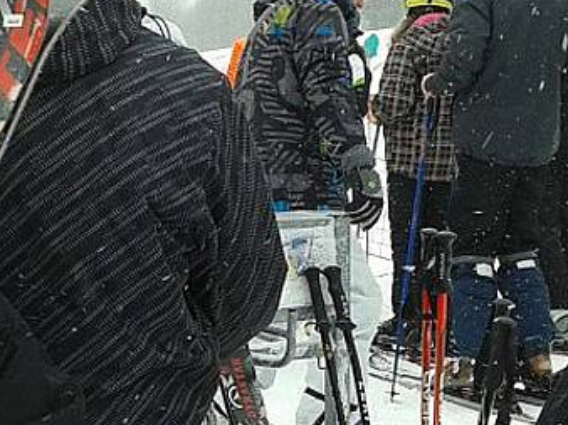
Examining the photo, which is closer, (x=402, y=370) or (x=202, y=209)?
(x=202, y=209)

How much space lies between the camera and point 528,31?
6039mm

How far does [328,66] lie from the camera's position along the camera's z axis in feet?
16.3

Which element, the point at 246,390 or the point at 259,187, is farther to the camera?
the point at 246,390

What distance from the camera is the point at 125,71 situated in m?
1.68

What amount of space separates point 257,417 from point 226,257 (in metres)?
0.97

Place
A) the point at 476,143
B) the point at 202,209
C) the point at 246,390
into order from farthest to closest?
the point at 476,143 > the point at 246,390 > the point at 202,209

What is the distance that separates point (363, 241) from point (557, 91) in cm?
473

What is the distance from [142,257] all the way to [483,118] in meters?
4.64

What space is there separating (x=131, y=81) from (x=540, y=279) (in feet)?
15.9

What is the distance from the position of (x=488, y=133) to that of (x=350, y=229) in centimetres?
290

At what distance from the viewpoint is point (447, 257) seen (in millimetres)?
3225

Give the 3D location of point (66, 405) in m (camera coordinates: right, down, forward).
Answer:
(-0.28, 0.24, 1.45)

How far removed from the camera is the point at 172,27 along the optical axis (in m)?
4.17

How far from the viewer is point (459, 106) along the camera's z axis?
6.19 metres

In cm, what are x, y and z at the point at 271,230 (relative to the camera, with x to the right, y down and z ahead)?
(-2, 3, 189)

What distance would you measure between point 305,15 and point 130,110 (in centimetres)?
337

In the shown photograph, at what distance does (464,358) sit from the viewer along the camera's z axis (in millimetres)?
6277

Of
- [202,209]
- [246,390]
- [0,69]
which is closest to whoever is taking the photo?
[0,69]

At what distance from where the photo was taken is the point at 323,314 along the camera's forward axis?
3047mm

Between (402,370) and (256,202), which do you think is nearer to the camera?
(256,202)

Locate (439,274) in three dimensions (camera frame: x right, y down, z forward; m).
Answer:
(0.45, 0.18, 3.35)

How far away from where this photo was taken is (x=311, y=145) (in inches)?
202
